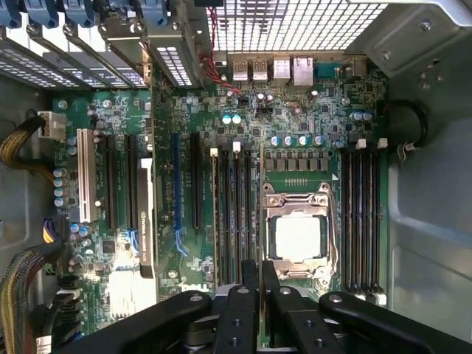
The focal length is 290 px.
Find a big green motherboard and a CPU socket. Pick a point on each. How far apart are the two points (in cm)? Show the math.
Big green motherboard: pixel (230, 209), depth ≈ 27.8 cm
CPU socket: pixel (300, 231), depth ≈ 27.6 cm
Difference in the image plane ≈ 7.0 cm
Depth difference = 27.8 - 27.6 = 0.2 cm
Distance = √(difference in the image plane² + depth difference²) = √(7.0² + 0.2²) = 7.0 cm
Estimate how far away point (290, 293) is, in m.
0.11
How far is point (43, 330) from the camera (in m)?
0.23
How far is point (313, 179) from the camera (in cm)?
28.1
